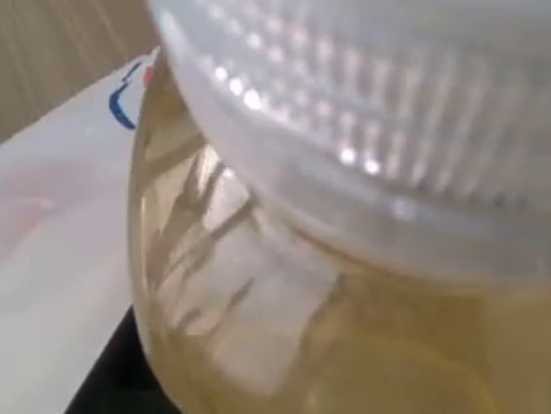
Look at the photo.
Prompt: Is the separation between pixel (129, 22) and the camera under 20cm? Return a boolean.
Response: False

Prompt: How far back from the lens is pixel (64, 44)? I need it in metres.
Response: 0.324m.

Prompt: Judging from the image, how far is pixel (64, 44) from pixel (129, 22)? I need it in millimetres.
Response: 37mm.

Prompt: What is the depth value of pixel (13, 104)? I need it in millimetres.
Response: 302mm.

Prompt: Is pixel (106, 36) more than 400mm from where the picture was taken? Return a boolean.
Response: False

